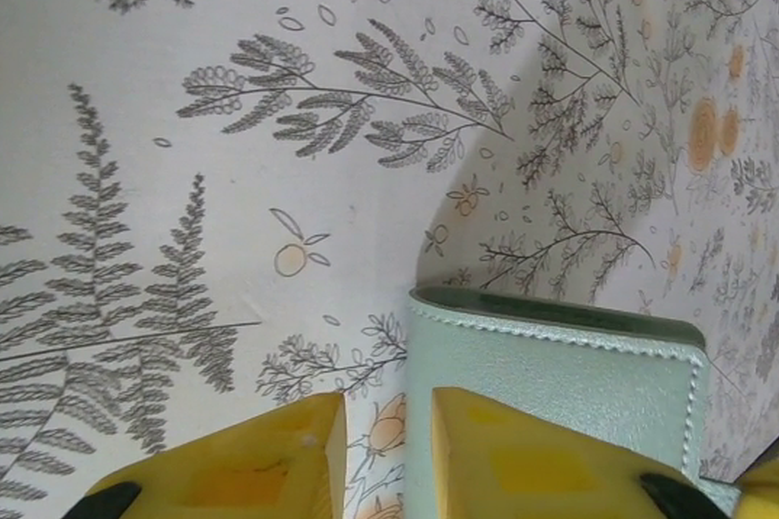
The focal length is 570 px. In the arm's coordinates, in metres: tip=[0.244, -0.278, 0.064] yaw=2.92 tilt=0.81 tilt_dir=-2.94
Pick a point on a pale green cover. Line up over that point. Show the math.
Pale green cover: at (565, 364)
Spot straight below the gripper: (242, 341)
Gap right in the picture ≈ 0.057 m
Gap up in the picture ≈ -0.009 m
Picture right, in the arm's axes = (cos(yaw), sin(yaw)) = (cos(2.92), sin(2.92)) = (-0.976, 0.220)
Picture up, in the arm's axes = (-sin(yaw), cos(yaw)) = (-0.220, -0.976)
Move = gap right × picture right + gap up × picture up = 0.057 × (-0.976, 0.220) + (-0.009) × (-0.220, -0.976) = (-0.054, 0.021) m
New position = tip + move = (0.244, -0.278) + (-0.054, 0.021) = (0.190, -0.257) m
Distance to move = √((-0.054)² + 0.021²) = 0.058 m
Lined up before the move (within 0.02 m)? 0.058 ≥ 0.02, so no
